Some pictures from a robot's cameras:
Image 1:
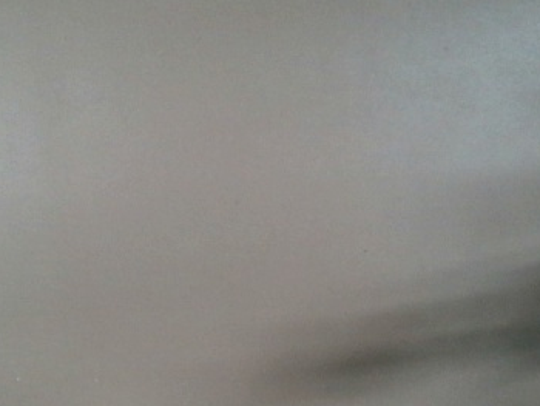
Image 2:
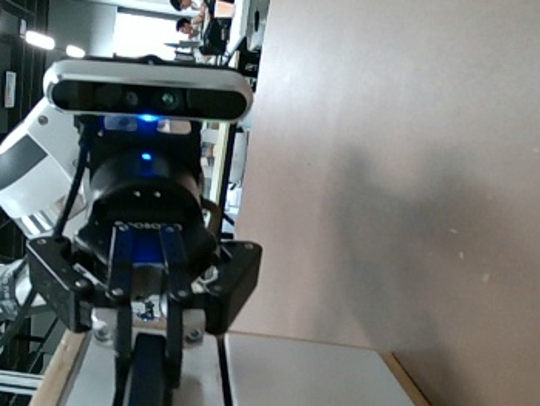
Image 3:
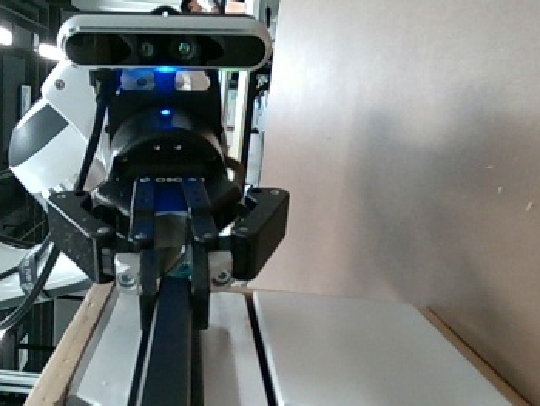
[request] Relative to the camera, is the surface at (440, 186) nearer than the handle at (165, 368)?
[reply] No.
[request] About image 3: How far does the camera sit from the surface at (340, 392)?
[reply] Somewhere near 227 millimetres.
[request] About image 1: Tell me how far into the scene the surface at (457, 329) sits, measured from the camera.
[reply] Maybe 593 millimetres.
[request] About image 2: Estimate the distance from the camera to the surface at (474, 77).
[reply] Looks like 347 millimetres.
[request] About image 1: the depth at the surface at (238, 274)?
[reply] Looks like 562 millimetres.
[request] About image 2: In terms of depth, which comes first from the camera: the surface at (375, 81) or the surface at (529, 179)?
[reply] The surface at (529, 179) is closer.
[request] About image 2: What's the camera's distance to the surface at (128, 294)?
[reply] 281 millimetres from the camera.
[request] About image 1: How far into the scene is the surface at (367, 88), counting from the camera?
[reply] Looks like 572 millimetres.
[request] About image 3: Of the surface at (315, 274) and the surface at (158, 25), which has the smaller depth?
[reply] I'd say the surface at (158, 25).
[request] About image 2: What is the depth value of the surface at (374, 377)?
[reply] 329 millimetres, roughly.
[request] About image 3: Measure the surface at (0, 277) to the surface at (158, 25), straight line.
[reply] Somewhere around 302 millimetres.
